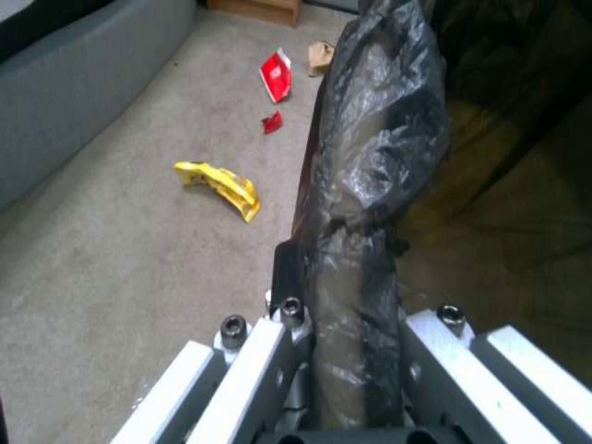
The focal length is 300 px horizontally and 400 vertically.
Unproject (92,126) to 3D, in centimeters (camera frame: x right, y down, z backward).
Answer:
(-45.9, -16.6, -67.0)

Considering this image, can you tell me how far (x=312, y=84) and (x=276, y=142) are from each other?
31.7 centimetres

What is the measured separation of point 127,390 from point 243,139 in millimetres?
518

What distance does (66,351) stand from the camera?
400mm

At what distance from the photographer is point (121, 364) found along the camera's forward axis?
1.330ft

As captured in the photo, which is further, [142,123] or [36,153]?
[142,123]

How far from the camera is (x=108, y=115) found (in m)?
0.715

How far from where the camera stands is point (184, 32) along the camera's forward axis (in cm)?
103.3

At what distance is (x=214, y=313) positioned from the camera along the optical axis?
0.472 meters

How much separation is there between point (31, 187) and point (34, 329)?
0.836 ft

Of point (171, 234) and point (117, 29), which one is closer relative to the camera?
point (171, 234)

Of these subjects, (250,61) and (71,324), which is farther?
(250,61)

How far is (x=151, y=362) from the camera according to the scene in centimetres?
41.5

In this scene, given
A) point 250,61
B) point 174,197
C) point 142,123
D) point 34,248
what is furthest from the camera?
point 250,61

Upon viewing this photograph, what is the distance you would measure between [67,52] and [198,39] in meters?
0.569

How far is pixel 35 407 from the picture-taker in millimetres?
356

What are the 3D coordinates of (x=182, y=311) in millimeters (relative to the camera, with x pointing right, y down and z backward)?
(-176, 101, -465)

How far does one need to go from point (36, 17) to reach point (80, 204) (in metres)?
0.258

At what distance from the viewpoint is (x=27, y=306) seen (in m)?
0.424

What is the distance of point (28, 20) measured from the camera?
0.514 meters

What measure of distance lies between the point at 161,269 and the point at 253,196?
227 mm

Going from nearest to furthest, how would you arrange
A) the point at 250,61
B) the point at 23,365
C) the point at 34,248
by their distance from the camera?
1. the point at 23,365
2. the point at 34,248
3. the point at 250,61

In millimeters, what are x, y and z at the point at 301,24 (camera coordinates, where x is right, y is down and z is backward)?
(25, -669, -1333)
